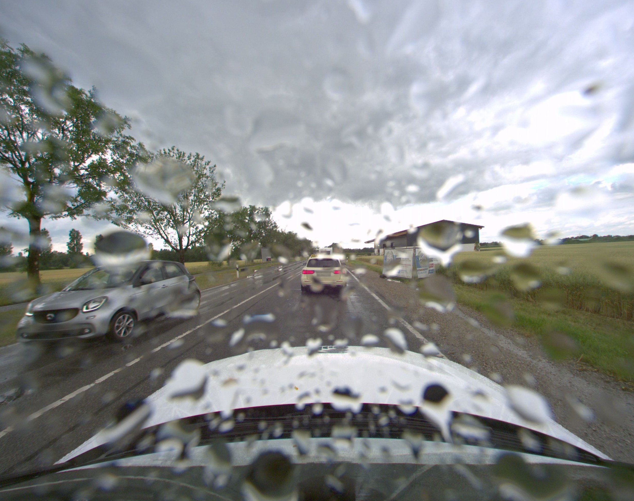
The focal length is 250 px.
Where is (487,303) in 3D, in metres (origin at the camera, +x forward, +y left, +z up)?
(6.38, -4.51, -1.38)

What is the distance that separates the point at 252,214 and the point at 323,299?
4948 centimetres

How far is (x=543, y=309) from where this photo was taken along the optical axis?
6335 millimetres

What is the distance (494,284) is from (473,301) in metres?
3.81

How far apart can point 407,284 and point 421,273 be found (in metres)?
2.10

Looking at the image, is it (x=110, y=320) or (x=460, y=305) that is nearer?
(x=110, y=320)

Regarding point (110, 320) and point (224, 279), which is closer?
point (110, 320)

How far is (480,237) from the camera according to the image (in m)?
73.4

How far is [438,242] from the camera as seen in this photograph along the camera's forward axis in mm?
74273

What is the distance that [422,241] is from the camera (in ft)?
245

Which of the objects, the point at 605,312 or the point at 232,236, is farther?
the point at 232,236

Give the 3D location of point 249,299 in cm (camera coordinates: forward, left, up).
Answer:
(862, 231, -167)

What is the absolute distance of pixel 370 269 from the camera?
2372 cm

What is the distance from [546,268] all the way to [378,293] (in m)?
6.14

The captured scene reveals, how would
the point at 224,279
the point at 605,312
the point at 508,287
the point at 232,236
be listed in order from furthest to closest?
the point at 232,236, the point at 224,279, the point at 508,287, the point at 605,312

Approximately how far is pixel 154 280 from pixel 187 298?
1.33 meters

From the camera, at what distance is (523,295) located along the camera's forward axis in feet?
27.3

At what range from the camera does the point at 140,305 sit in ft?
17.4

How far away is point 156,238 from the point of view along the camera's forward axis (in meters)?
28.8

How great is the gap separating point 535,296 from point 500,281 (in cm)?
144

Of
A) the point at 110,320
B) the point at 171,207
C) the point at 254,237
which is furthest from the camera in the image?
the point at 254,237

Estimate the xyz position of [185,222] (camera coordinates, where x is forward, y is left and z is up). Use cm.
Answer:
(2935, 1520, 322)

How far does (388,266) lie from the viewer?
53.4ft
